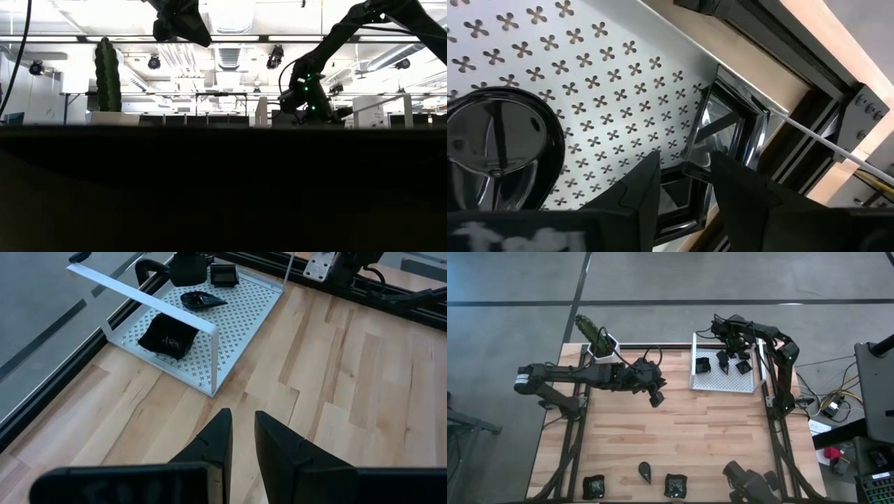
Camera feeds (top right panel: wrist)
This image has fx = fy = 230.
Q: Where does the rounded plate at 498,154 sit relative to the end effector, in its frame, along all three axes in cm? Just the number. Count right and up and forward as positive.
A: -8.8, 0.7, -0.5
Q: How much more forward travel do the fingers need to be level with the glossy square plate at 722,133 in cm? Just the number.
A: 4.5
Q: am I lined up on the glossy square plate at 722,133 to within 4 centimeters
A: yep
